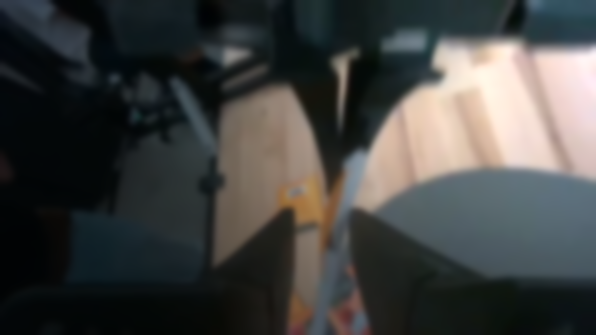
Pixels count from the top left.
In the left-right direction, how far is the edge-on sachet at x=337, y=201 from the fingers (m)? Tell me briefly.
Estimate: 0.010 metres to the right.
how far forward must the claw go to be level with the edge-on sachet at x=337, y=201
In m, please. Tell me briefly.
0.038 metres.
